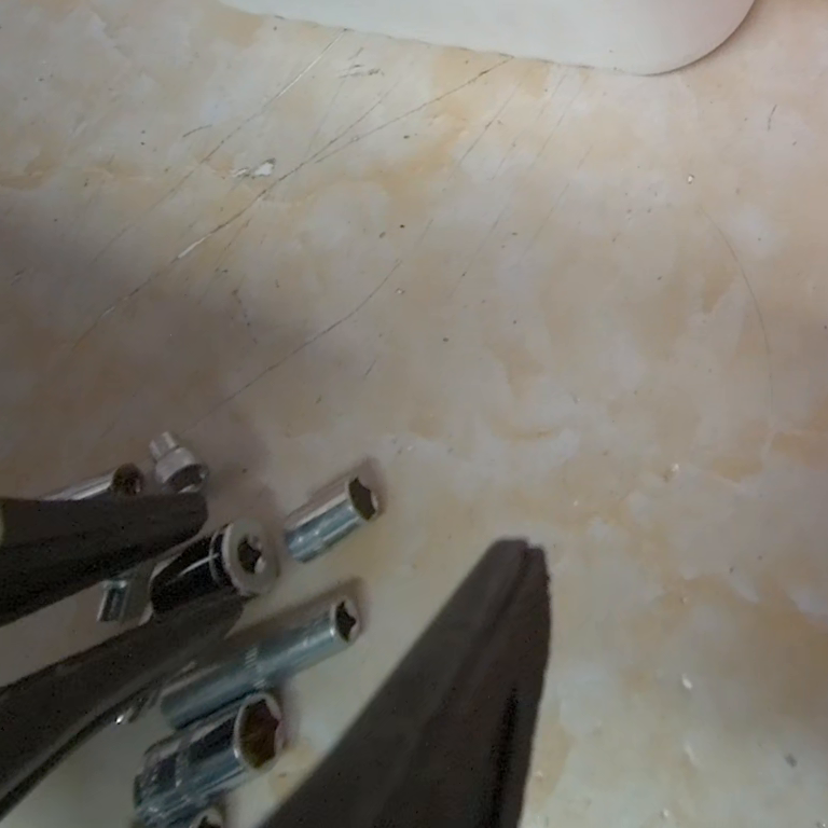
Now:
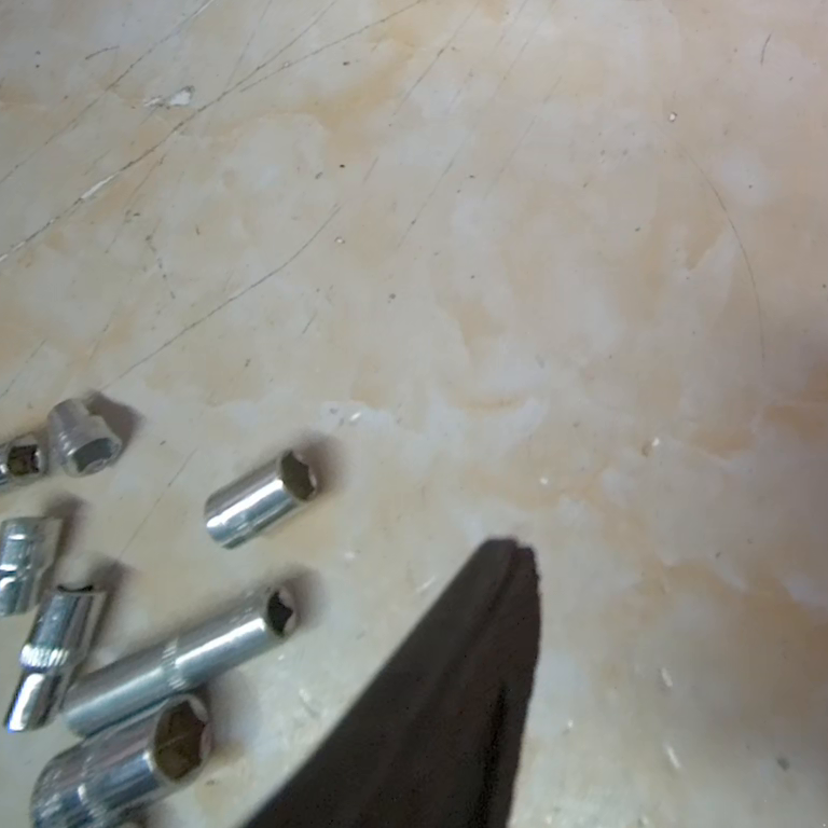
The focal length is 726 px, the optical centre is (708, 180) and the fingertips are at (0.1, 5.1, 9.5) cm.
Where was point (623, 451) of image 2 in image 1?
[647, 476]
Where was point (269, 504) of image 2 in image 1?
[337, 523]
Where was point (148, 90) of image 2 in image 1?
[236, 162]
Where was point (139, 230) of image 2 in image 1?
[227, 284]
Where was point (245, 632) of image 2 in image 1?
[318, 638]
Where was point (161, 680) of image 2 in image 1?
[242, 680]
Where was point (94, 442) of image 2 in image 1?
[186, 468]
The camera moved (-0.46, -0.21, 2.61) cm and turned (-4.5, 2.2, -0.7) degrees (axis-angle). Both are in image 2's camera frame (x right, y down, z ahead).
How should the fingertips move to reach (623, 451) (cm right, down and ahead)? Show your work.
In image 1: (647, 476)
Lens distortion: small, but non-square pixels can throw off triangulation
Depth ≈ 17.5 cm
Right of the camera ≈ -2.0 cm
Down from the camera ≈ 6.1 cm
Offset = (right, down, depth) - fingertips = (-2.0, 6.1, 17.5) - (0.1, 5.1, 9.5) = (-2.1, 1.0, 8.0) cm
Between the fingers? no
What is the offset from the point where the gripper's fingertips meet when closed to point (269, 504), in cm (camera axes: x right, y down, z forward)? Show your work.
In image 1: (337, 523)
Lens distortion: small, but non-square pixels can throw off triangulation
Depth ≈ 16.8 cm
Right of the camera ≈ -10.2 cm
Down from the camera ≈ 7.0 cm
Offset = (right, down, depth) - fingertips = (-10.2, 7.0, 16.8) - (0.1, 5.1, 9.5) = (-10.3, 1.9, 7.3) cm
Between the fingers? no
